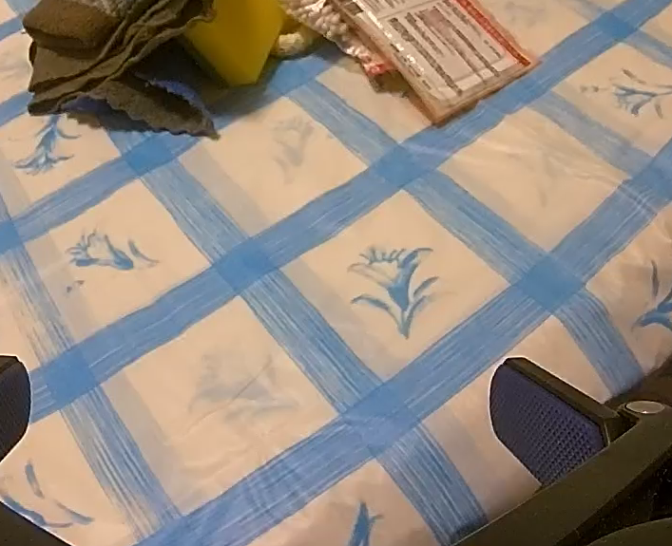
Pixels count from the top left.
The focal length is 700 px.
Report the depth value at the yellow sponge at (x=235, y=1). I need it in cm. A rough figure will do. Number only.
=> 44
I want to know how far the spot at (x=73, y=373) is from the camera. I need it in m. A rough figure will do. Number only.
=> 0.35
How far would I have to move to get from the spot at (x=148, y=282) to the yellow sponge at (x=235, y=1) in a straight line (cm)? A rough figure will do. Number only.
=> 19
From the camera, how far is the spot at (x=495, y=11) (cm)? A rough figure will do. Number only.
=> 50
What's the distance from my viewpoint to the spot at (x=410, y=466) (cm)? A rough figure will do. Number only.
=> 32
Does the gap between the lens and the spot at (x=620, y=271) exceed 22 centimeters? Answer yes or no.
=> Yes.
